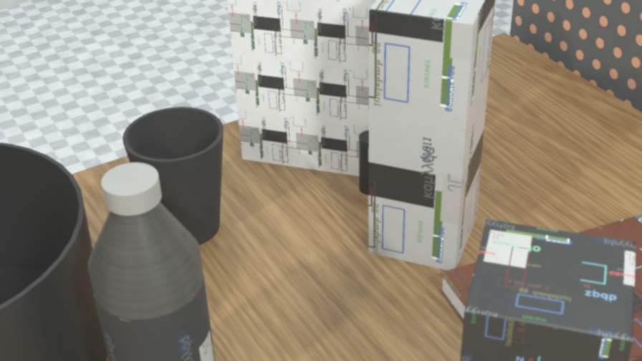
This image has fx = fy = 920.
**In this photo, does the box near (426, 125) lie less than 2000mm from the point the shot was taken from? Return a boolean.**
True

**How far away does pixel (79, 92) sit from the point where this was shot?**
2649mm

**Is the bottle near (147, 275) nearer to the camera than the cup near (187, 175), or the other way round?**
The bottle

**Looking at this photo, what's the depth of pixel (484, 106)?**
672mm

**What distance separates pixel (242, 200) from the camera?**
768mm

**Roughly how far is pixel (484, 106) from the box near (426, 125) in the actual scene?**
70mm

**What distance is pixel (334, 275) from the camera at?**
690mm

